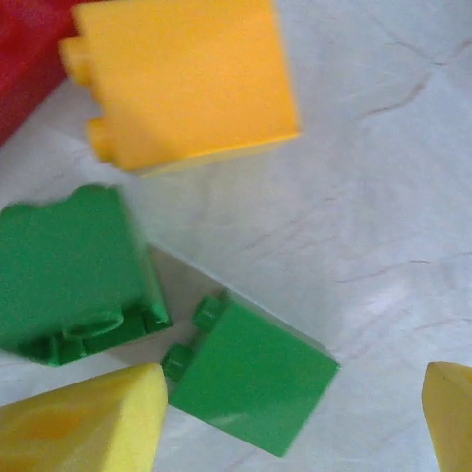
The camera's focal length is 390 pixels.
Operator: right or left: which way should the yellow brick at pixel (190, 83) be moved, in this photo, to come into line with the gripper?
Robot: right
Operator: Should the gripper translate right or left in the image frame to decrease separation from the green brick at pixel (253, 378)?
Robot: left
Operator: Answer up or down. In the frame, which way is the yellow brick at pixel (190, 83) from the green brick at pixel (253, 378)?
Robot: up
